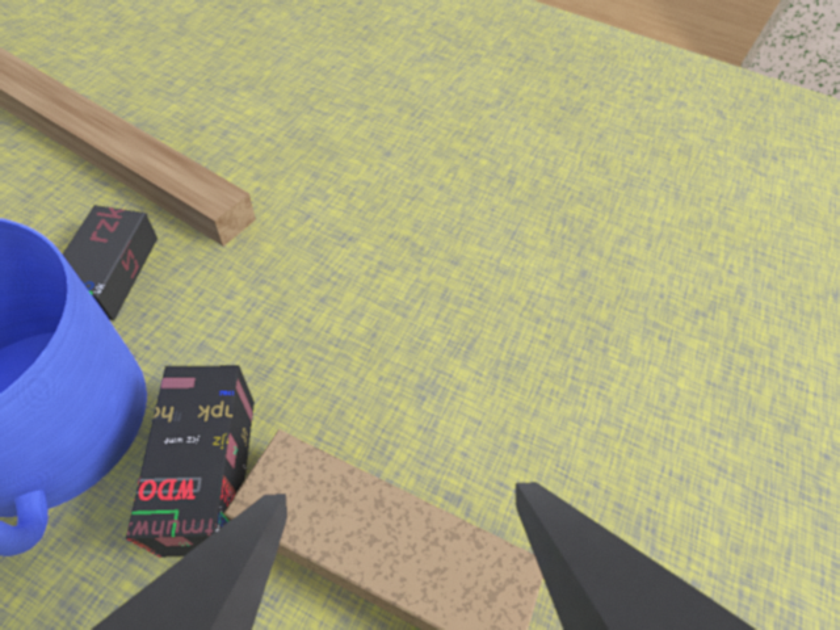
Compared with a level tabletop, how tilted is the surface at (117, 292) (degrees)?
90 degrees
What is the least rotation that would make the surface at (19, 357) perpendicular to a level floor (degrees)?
90 degrees
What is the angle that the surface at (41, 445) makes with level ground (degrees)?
89 degrees
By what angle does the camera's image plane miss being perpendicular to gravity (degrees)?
34 degrees
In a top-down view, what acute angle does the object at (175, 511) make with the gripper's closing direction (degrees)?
90 degrees
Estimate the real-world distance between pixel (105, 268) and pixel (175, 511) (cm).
14.5 cm
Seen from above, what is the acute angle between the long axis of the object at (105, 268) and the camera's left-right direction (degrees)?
83 degrees
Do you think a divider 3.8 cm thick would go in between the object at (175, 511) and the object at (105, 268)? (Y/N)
Y
